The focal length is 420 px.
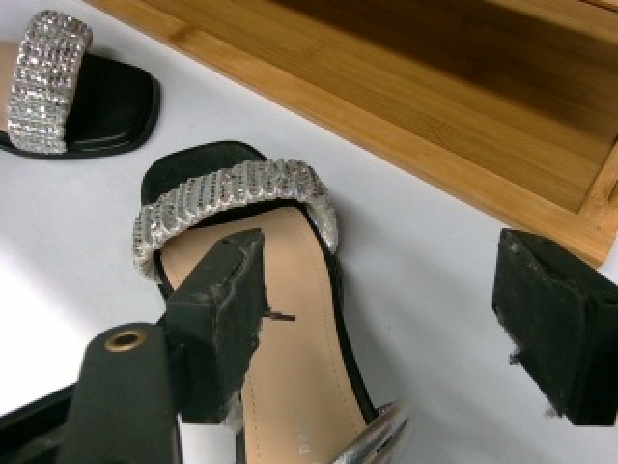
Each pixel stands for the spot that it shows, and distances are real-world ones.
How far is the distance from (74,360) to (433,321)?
0.177 metres

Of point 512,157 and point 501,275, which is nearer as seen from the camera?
point 501,275

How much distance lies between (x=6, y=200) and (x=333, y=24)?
0.248m

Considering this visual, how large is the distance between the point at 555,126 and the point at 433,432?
19.2cm

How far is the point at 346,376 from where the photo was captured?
15.5 centimetres

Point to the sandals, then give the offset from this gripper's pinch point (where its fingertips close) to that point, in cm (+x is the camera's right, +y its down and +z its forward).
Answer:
(296, 308), offset (-2.3, 2.4, 6.9)

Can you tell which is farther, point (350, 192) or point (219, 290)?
point (350, 192)

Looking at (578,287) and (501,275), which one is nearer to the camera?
(578,287)

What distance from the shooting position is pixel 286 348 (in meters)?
0.166

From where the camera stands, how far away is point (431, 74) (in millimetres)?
277

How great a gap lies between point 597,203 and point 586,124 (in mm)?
62

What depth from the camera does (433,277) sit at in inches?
8.31

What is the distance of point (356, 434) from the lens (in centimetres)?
14.0

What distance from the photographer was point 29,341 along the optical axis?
0.221 metres

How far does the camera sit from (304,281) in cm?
19.0

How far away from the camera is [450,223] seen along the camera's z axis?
0.225m

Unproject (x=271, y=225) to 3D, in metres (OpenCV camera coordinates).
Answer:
(-0.018, -0.003, 0.213)

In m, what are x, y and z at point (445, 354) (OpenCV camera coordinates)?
(0.064, 0.058, 0.192)
